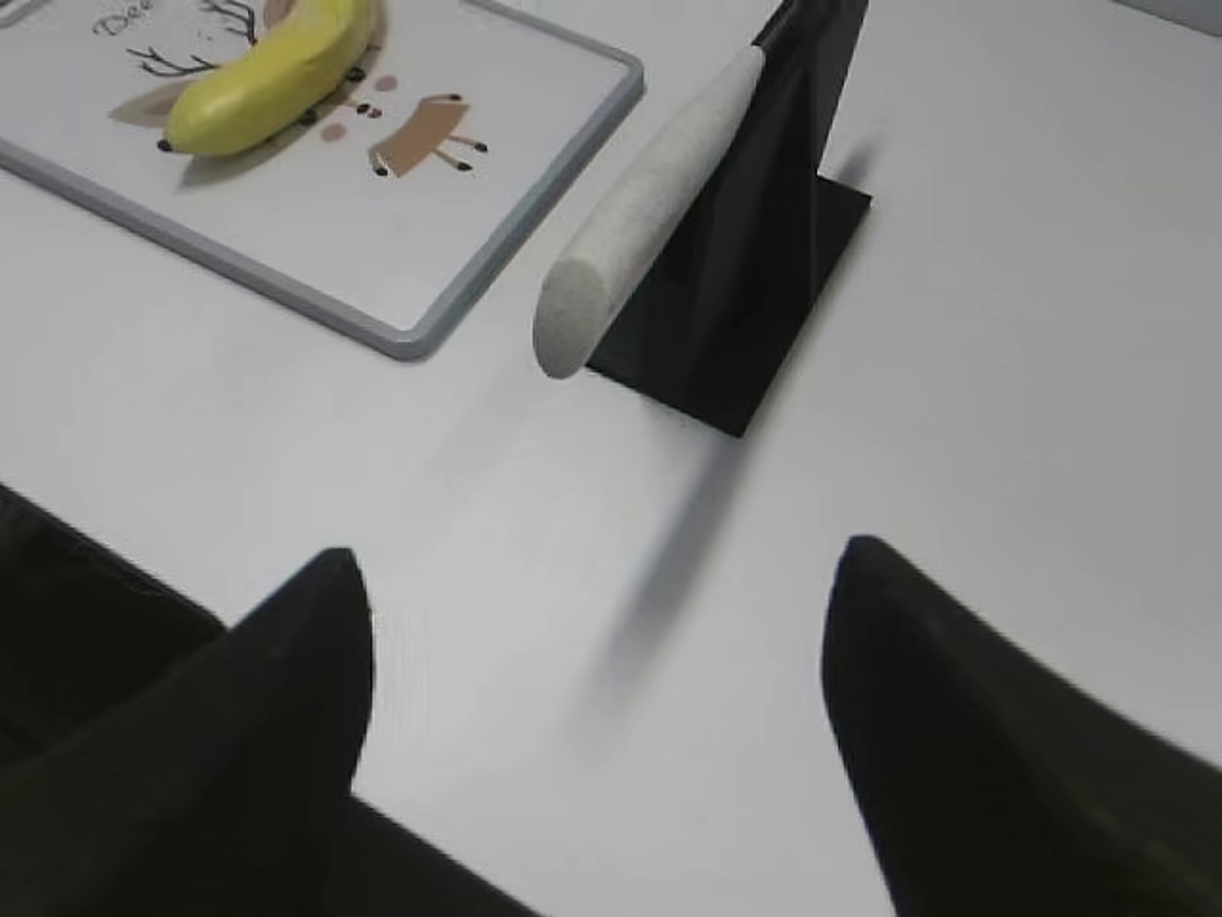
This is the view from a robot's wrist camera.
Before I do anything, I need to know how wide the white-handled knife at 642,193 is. 2.1 cm
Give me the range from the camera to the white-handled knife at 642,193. 24.8 cm
